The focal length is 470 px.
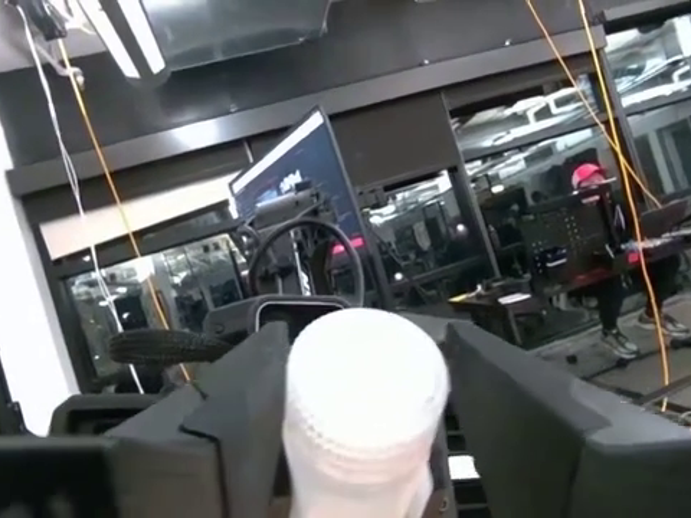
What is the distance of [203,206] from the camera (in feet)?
11.420

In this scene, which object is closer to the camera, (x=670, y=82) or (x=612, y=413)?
(x=612, y=413)

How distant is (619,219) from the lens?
7.228 feet

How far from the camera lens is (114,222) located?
3.416 m

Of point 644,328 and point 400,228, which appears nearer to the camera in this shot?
point 644,328

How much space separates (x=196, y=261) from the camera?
3.512 metres

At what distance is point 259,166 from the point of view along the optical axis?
1180mm

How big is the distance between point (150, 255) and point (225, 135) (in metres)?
1.062

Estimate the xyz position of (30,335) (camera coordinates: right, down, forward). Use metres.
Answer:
(-2.145, 0.524, 3.084)

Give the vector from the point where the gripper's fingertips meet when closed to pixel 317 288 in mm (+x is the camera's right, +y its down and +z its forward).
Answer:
(-25, 0, 180)

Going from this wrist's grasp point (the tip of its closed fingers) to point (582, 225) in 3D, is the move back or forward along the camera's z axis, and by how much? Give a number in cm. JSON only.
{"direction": "forward", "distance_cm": 205.0}

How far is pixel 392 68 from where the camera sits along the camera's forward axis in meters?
3.505

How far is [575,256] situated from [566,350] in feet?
3.617

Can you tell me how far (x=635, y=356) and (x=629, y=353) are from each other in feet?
0.151

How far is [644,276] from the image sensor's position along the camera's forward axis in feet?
7.173

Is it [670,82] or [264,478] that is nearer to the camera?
[264,478]

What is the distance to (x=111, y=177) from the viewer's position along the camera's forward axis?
11.085 feet

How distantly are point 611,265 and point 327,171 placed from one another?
1729 millimetres

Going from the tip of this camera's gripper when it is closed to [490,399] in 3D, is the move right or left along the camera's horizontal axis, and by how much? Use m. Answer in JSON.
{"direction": "right", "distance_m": 0.018}

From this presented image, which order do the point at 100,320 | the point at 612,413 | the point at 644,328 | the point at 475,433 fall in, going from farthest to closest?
1. the point at 100,320
2. the point at 644,328
3. the point at 475,433
4. the point at 612,413

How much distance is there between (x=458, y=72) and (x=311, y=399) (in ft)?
12.568

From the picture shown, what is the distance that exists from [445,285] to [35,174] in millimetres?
3152

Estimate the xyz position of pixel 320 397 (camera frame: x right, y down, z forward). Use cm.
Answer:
(-0.5, 2.9, 9.7)

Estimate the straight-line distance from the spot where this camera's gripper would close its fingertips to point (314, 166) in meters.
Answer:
0.881

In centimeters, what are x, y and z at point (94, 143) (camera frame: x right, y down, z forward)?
(-183.4, -84.7, 332.3)

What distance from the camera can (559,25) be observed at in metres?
3.650

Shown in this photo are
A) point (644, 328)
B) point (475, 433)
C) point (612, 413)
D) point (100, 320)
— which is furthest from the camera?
point (100, 320)
